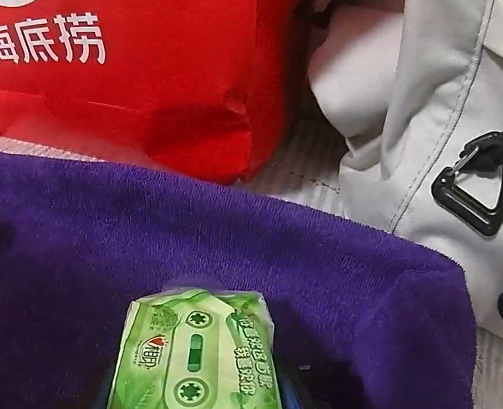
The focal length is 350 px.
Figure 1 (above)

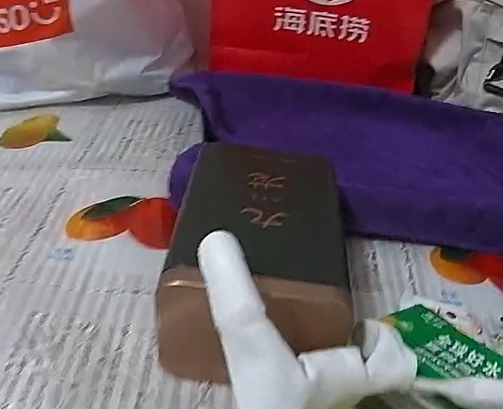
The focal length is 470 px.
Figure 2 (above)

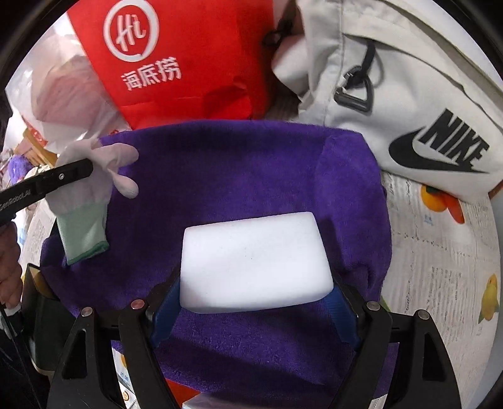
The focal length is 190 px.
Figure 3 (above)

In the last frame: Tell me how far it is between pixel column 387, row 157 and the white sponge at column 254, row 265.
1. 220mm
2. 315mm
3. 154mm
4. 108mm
3. 154mm
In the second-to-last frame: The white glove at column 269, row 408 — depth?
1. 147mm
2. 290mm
1. 147mm
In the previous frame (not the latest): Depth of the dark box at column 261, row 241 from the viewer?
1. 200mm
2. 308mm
1. 200mm
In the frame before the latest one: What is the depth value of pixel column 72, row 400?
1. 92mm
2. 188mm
2. 188mm
